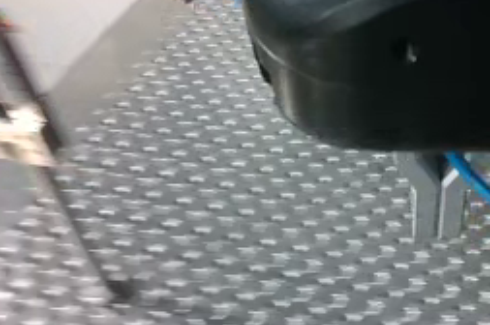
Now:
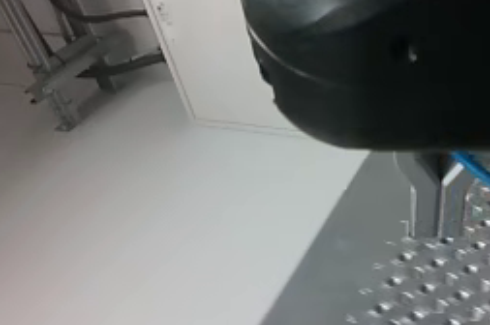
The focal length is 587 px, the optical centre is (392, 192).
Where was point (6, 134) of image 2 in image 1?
out of view
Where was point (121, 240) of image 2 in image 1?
out of view
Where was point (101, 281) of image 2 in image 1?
out of view
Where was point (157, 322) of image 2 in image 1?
out of view
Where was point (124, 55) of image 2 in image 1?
out of view
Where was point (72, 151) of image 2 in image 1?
out of view
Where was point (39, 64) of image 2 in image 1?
out of view
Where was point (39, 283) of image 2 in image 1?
out of view
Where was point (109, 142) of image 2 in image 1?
out of view
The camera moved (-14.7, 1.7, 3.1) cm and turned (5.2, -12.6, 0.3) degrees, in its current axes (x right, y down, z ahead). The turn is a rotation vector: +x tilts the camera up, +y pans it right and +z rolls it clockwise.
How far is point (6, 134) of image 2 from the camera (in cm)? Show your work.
Same point in image 1: out of view, so can't triangulate
Depth by eye ≈ 185.8 cm
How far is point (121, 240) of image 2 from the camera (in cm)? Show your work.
Same point in image 1: out of view, so can't triangulate
Depth by eye ≈ 142.6 cm
